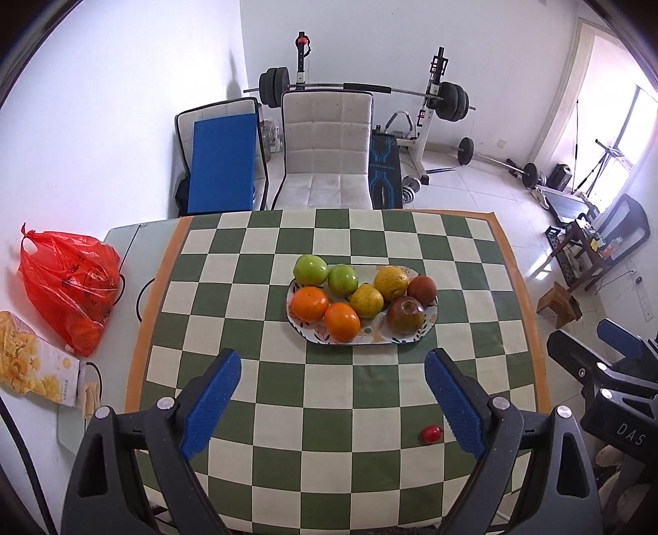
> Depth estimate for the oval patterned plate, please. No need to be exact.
Estimated at 0.41 m.
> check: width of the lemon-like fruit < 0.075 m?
yes
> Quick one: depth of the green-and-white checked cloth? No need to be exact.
0.43 m.
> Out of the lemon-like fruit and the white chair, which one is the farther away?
The white chair, it's more distant.
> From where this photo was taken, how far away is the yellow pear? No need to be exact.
Roughly 0.39 m.
